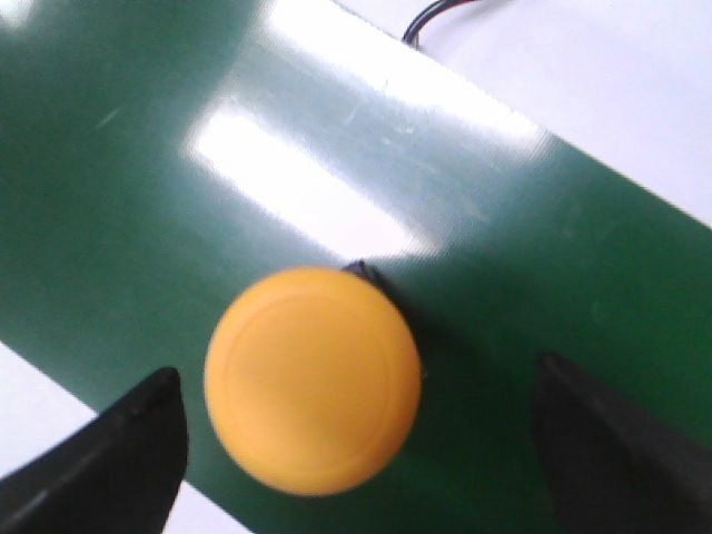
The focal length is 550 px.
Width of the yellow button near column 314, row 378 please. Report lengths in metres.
0.041
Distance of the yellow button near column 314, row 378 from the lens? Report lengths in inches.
3.9
